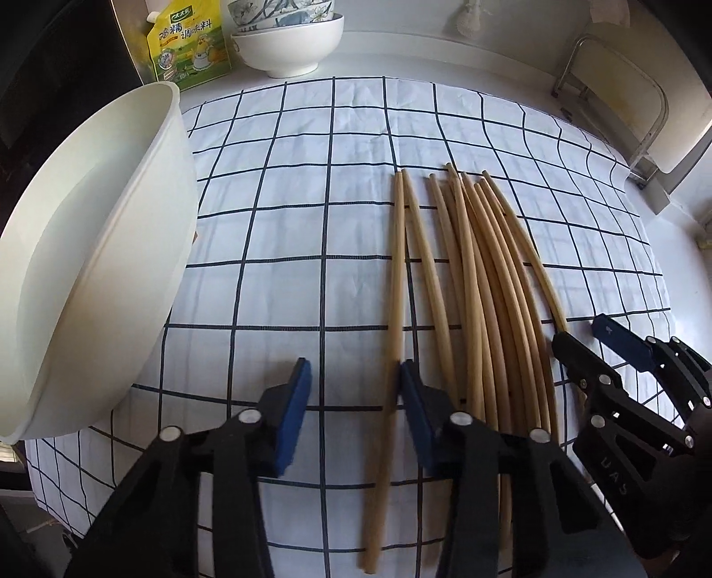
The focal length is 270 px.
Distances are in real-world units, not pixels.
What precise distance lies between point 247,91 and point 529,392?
33.3cm

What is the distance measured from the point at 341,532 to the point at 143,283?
14.6cm

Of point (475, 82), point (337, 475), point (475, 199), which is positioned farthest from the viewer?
point (475, 82)

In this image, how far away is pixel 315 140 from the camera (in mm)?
184

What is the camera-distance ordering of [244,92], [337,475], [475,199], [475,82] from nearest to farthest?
[337,475], [475,199], [244,92], [475,82]

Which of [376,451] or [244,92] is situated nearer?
[376,451]

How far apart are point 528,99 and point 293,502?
0.500 m

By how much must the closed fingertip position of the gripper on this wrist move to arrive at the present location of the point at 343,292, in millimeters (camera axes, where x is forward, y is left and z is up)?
(8, 6, 38)

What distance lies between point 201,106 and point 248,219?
0.596ft

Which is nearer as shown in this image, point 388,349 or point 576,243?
point 388,349

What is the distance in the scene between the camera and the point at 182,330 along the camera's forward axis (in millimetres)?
130

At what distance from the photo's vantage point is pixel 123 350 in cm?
8.8

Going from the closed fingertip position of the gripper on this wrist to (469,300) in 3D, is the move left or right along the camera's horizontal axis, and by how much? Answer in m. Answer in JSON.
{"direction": "right", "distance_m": 0.058}

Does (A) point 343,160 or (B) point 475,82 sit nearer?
(A) point 343,160

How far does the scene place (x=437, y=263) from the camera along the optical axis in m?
0.147

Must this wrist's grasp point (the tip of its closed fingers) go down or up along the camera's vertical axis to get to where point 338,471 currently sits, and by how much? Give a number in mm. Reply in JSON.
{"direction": "down", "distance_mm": 45}

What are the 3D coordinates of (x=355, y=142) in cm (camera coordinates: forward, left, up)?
(18.4, 0.0, 11.9)

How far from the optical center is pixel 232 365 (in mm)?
124

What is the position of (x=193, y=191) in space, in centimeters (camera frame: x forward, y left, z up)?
(13.6, 9.9, 6.5)

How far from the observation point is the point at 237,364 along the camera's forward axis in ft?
0.408

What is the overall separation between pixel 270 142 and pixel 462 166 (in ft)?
0.494

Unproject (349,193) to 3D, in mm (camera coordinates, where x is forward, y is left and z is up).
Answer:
(163, 4, 66)

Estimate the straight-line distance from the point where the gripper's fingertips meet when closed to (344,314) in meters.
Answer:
0.028

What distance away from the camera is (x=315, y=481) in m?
0.104

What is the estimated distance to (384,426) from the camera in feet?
0.378

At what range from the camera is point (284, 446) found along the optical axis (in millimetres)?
71

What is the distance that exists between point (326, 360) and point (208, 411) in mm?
67
